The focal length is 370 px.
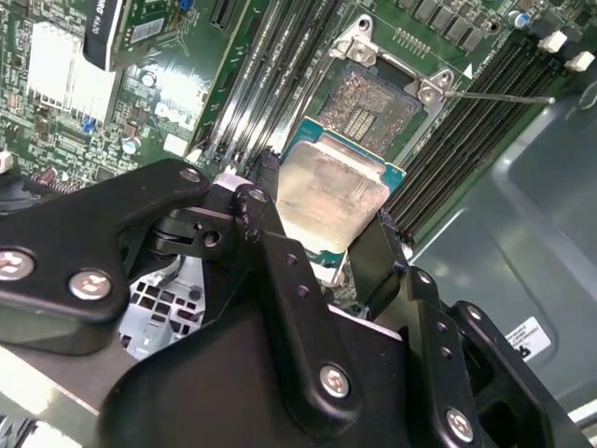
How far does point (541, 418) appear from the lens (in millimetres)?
82

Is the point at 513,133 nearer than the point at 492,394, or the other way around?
the point at 492,394

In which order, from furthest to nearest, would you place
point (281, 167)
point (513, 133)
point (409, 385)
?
point (513, 133) > point (281, 167) > point (409, 385)

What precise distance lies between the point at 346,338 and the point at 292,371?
0.080ft

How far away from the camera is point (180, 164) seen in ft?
0.347

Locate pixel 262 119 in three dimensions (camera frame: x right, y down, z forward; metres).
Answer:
(-0.021, -0.062, 0.223)

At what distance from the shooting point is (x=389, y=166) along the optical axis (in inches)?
5.58

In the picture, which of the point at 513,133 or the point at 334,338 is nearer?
the point at 334,338

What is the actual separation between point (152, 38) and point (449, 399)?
0.619 ft

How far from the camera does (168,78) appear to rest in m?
0.213

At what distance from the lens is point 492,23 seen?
0.631 feet

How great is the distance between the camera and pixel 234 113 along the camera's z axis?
0.220 meters

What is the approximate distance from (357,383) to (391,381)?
0.018m

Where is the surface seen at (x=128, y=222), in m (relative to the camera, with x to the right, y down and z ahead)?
(-0.035, 0.000, 0.077)

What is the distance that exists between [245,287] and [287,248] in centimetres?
1.4

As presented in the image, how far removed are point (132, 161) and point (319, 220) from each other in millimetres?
156

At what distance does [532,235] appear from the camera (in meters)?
0.192

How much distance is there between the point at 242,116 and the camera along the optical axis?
8.74 inches

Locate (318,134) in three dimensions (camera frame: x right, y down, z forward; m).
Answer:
(0.008, -0.031, 0.133)

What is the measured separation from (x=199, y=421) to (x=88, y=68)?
0.693 feet

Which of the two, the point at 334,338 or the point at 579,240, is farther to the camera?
the point at 579,240

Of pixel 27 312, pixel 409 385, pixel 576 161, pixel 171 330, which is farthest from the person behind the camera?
pixel 171 330

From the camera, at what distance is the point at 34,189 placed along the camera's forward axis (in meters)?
0.252
